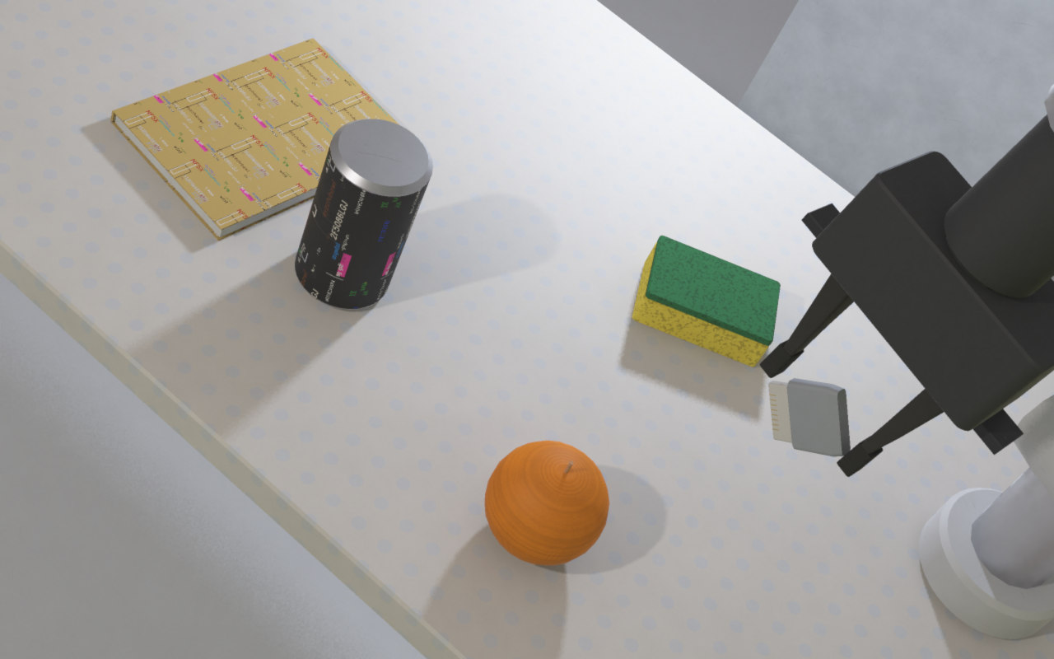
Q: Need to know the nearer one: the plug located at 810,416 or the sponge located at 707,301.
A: plug
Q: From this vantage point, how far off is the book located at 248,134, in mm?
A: 1047
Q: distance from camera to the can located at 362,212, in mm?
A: 916
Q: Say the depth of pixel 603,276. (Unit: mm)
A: 1090
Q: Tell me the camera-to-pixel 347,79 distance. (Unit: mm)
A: 1116
